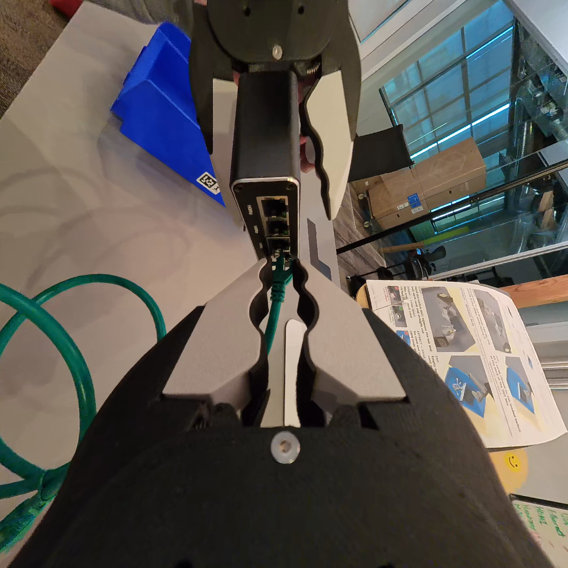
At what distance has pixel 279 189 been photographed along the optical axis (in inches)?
3.64

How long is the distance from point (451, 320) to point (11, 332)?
579 millimetres

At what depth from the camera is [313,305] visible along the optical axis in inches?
3.79

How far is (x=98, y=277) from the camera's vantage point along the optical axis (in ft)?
0.632

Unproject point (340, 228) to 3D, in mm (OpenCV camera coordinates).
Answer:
(719, -711, 3039)

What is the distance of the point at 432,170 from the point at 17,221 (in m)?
4.287

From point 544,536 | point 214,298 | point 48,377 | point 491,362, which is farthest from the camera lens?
point 544,536

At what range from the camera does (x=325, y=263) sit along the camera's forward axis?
0.766 metres

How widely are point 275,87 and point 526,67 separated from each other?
20.290 feet

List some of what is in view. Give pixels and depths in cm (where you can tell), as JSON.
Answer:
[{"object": "green ethernet cord", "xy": [73, 353]}, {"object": "switch", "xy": [266, 132], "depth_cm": 9.5}, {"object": "blue bin", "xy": [159, 117], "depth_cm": 30.7}, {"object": "table", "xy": [92, 215], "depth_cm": 28.1}]

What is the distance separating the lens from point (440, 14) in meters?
3.490

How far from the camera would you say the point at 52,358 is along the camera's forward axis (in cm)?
22.3

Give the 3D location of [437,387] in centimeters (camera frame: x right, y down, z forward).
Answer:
(4.2, 2.9, 6.6)

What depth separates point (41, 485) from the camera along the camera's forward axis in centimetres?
11.5

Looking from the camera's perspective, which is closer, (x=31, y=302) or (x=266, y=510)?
(x=266, y=510)

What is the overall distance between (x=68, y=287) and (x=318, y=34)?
0.248 metres

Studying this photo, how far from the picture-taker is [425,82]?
4.419m

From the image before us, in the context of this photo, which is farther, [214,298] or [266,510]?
[214,298]
